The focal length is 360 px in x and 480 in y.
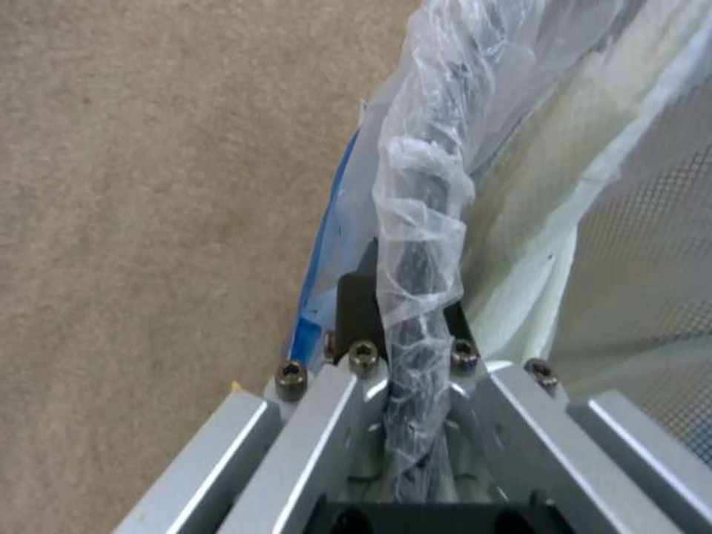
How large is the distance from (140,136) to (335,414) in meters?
0.325

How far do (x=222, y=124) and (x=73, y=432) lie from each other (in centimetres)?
22.5

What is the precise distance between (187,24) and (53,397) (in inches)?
10.67

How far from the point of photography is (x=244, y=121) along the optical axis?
0.348 meters

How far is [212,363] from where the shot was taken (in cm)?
30.3

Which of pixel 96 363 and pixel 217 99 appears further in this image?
pixel 217 99

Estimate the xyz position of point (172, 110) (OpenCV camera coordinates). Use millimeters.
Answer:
(-168, -110, 330)

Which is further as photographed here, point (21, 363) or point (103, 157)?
point (103, 157)

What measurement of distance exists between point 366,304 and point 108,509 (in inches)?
10.46

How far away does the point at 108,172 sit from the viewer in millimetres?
306

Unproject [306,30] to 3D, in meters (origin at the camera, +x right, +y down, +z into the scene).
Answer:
(-0.052, -0.193, 0.385)

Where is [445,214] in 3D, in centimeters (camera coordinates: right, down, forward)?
(2.6, -1.2, 10.3)

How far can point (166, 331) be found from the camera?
0.976 ft

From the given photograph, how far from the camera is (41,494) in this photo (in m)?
0.254

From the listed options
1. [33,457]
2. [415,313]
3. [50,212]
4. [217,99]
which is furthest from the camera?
[217,99]

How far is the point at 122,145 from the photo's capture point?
0.313 metres

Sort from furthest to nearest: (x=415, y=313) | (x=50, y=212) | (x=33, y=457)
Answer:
(x=50, y=212) > (x=33, y=457) > (x=415, y=313)

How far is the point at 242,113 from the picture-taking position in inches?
13.74

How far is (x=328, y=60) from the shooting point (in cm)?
38.5

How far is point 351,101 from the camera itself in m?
0.384

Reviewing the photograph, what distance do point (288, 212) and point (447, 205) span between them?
0.257 m

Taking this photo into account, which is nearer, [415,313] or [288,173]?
[415,313]

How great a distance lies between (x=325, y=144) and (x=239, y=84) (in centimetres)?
9.5
